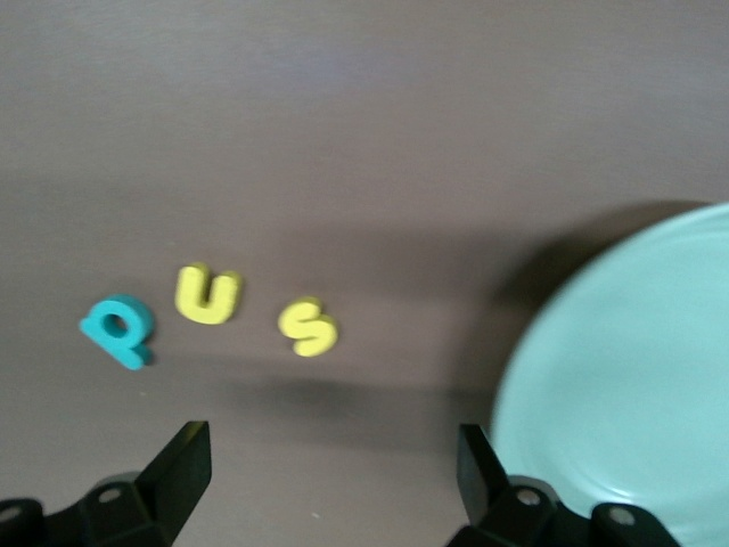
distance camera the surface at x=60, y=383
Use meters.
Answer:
0.207 m.
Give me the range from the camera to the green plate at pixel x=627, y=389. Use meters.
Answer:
0.203 m.
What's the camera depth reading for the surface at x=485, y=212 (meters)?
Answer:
0.185 m.
